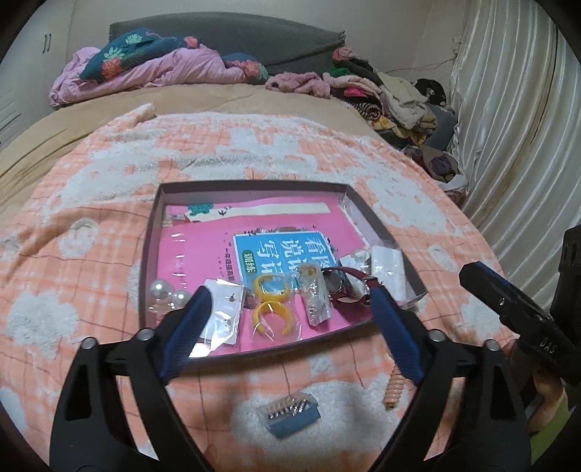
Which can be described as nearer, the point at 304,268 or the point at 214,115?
the point at 304,268

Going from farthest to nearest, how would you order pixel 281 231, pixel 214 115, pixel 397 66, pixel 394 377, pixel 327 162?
pixel 397 66 → pixel 214 115 → pixel 327 162 → pixel 281 231 → pixel 394 377

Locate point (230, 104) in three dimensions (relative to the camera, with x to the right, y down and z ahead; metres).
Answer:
(-0.235, -0.498, 0.754)

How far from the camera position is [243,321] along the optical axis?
7.83 inches

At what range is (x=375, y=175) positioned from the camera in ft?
1.729

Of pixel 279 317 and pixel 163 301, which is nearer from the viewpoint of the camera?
pixel 163 301

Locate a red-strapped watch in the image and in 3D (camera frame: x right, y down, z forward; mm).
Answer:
(343, 287), at (60, 63, 241)

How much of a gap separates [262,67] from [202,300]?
1540 millimetres

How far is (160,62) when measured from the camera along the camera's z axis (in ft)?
2.794

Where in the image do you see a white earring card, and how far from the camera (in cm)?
(223, 312), 18.9 cm

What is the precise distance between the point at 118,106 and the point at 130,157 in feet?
2.104

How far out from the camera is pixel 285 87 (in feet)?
3.712

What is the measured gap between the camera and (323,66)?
1561 mm

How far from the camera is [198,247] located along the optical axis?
248mm

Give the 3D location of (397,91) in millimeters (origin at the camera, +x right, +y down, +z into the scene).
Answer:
(853, -1117, 1379)

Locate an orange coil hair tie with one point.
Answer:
(394, 390)

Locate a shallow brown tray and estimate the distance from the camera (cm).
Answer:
(149, 254), 19.8 cm

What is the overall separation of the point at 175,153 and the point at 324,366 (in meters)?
0.439

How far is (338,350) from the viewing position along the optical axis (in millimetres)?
201

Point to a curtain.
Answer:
(508, 127)

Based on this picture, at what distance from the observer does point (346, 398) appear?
0.546 ft

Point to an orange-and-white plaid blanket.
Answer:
(254, 153)

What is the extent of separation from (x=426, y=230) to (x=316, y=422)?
0.399 meters
